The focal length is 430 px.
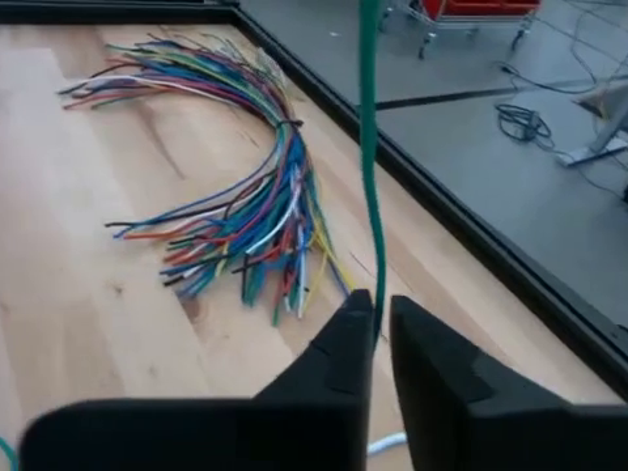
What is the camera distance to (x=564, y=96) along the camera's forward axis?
2858mm

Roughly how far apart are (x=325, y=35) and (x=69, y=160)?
2688mm

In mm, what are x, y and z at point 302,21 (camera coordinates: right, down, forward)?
(-70, -1422, 2823)

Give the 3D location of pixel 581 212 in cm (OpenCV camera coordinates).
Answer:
(121.5, -10.4, 183.7)

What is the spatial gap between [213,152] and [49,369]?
216mm

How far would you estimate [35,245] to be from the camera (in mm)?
278

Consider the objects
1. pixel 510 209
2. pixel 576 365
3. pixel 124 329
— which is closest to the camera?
pixel 124 329

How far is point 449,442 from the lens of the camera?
0.203 ft

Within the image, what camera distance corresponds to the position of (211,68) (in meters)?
0.457

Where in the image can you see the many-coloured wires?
[242,196]

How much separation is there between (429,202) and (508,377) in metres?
0.329

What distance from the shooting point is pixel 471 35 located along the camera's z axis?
337.2 centimetres

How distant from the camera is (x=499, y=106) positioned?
249.7 centimetres

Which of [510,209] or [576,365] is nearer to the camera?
[576,365]

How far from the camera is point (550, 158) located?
214.7 cm

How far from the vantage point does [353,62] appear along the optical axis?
250.7 cm

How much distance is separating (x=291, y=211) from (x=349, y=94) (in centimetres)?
203.1

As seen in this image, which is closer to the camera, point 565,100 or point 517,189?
point 517,189
